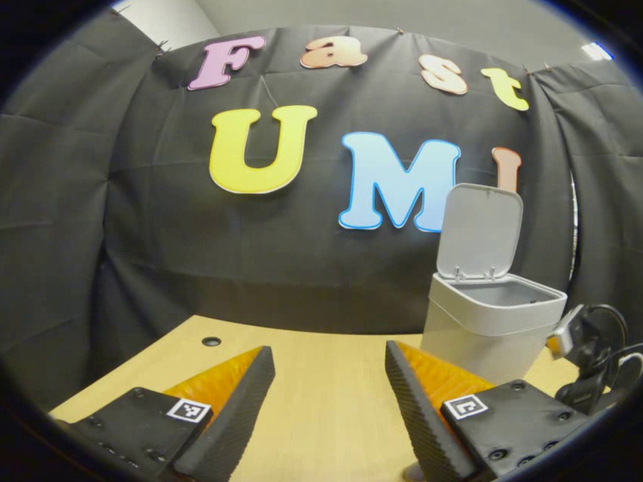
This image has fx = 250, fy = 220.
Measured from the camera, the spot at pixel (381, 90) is 66cm away.
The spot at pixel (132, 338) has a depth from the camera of 75cm.
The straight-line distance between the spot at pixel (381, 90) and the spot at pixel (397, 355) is 86cm.
